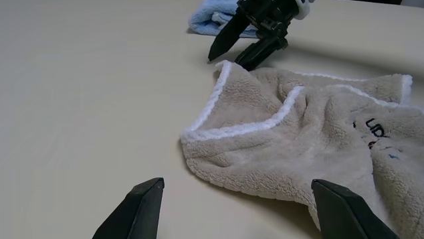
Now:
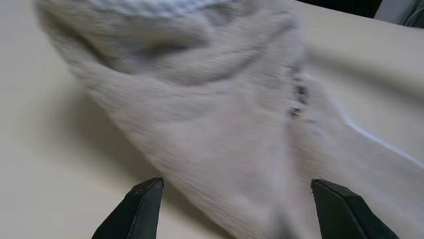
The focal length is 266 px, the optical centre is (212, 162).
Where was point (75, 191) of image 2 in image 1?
[123, 176]
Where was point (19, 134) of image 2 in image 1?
[78, 138]
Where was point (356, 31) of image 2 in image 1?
[367, 18]
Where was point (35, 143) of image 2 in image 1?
[91, 144]
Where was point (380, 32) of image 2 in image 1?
[393, 17]
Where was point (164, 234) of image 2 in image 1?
[186, 203]
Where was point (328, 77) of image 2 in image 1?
[331, 69]
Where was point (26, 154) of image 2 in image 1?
[85, 153]
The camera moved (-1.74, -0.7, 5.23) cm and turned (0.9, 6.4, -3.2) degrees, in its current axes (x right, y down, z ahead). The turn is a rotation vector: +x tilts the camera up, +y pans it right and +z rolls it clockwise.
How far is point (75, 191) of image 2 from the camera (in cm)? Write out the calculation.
Same point in image 1: (123, 176)
Lens distortion: small
Without the rotation = (123, 176) rotated by (-0.9, -6.4, 3.2) degrees = (88, 175)
Parallax in y = 175 - 191 = -16 px
Pixels from centre = 175 - 162 = 13 px
Depth = (focal length × move down - pixels from centre × move ahead) / parallax = (266 × (-0.7) - 13 × 5.23) / (-16) = (-186.2 - 67.99) / (-16) = -254.19 / (-16) = 15.9 cm
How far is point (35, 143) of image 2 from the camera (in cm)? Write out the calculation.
Same point in image 1: (91, 144)
Lens distortion: small
Without the rotation = (91, 144) rotated by (-0.9, -6.4, 3.2) degrees = (54, 139)
Parallax in x = 54 - 35 = 19 px
Pixels from centre = 54 - 212 = -158 px
Depth = (focal length × move right - pixels from centre × move ahead) / parallax = (266 × (-1.74) - (-158) × 5.23) / 19 = (-462.84 - (-826.34)) / 19 = 363.5 / 19 = 19.1 cm
